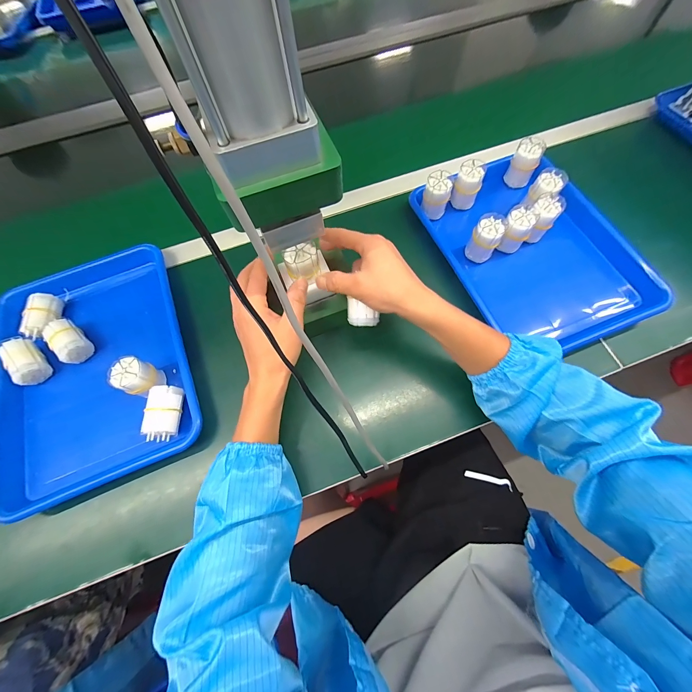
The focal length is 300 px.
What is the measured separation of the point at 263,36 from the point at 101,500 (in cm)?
47.2

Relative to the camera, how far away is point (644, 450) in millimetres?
253

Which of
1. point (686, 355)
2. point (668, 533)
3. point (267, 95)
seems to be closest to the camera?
point (267, 95)

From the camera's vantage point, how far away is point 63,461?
40.8cm

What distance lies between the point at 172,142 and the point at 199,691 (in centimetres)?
39.8

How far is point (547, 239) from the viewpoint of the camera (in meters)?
0.480

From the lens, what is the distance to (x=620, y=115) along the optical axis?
0.623 metres

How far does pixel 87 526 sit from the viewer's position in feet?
1.170

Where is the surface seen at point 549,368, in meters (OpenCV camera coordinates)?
(0.200, 0.022, 0.296)

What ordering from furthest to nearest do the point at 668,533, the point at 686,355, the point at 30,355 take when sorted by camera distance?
1. the point at 686,355
2. the point at 30,355
3. the point at 668,533

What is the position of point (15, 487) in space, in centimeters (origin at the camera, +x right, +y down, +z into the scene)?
(-39.9, 17.1, 36.4)

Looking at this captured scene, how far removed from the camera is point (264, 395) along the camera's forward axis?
1.063 feet

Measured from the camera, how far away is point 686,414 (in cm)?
116.8

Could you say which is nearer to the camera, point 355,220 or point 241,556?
point 241,556

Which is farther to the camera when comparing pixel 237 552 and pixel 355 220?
pixel 355 220

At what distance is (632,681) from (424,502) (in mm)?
355

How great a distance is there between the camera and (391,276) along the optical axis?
319 mm

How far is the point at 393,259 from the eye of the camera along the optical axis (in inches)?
12.79

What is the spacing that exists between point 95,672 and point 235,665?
1.686ft

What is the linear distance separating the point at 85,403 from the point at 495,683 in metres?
0.601

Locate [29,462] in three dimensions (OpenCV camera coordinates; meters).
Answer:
(-0.404, 0.149, 0.385)

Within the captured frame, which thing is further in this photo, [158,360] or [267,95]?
[158,360]

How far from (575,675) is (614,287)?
0.455 meters
